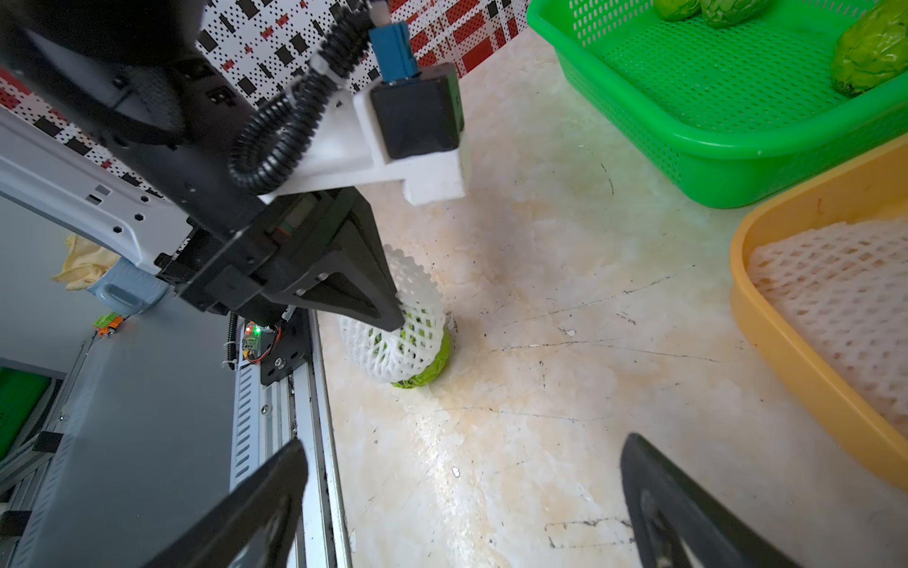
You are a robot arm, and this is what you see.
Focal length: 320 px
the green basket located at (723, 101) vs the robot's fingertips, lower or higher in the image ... higher
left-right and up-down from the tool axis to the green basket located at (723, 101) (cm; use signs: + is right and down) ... 26.6, -9.5
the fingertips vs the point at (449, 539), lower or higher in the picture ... higher
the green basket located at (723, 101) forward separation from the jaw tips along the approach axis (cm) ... 30.1
